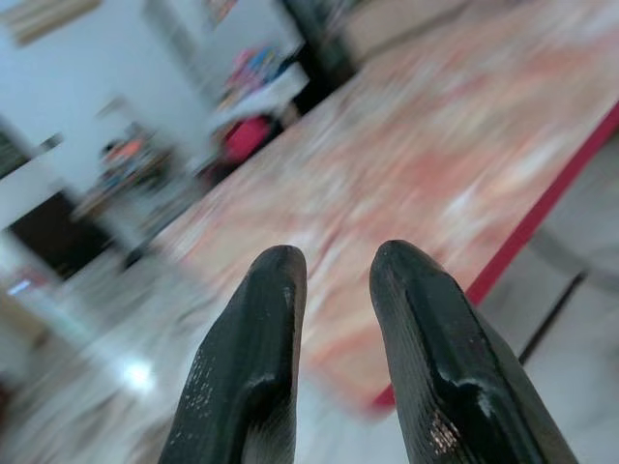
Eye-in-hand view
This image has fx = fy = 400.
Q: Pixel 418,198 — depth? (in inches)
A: 16.4 inches.
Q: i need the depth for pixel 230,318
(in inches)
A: 2.7 inches.
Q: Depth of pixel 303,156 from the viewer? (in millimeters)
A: 848 millimeters.
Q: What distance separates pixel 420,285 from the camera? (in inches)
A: 3.0 inches.
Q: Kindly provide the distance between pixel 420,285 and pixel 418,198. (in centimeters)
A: 35.5 centimeters.
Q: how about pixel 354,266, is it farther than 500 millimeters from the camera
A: No.
